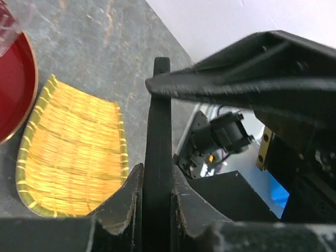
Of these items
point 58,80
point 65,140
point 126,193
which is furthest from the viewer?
point 58,80

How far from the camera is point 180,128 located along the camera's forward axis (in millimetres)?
635

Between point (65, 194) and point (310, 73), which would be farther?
point (65, 194)

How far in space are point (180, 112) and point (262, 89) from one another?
53.8 cm

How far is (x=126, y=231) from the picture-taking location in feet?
0.204

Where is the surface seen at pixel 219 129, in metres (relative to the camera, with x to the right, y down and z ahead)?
(0.107, 0.007, 0.551)

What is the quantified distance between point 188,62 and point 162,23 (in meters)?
0.130

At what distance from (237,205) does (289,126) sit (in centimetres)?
6.5

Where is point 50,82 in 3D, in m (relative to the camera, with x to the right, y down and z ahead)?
(-0.175, -0.065, 0.390)

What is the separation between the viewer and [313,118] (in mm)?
119

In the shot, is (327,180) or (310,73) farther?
(327,180)

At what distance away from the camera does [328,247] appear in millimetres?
33

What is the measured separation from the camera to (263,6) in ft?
2.256

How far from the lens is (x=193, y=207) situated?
8.6cm

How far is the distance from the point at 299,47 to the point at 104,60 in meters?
0.451

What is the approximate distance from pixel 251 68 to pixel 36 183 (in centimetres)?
30.8

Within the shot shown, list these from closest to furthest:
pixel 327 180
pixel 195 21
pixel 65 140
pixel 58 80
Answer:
pixel 327 180
pixel 65 140
pixel 58 80
pixel 195 21

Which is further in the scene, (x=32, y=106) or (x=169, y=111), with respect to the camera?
(x=32, y=106)

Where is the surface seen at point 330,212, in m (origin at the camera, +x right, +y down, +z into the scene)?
(0.088, 0.047, 0.143)

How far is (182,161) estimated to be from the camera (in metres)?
0.587

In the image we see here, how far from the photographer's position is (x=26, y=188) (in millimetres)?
311

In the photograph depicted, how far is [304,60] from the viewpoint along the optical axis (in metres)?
0.136

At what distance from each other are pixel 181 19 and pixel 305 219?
0.706 m
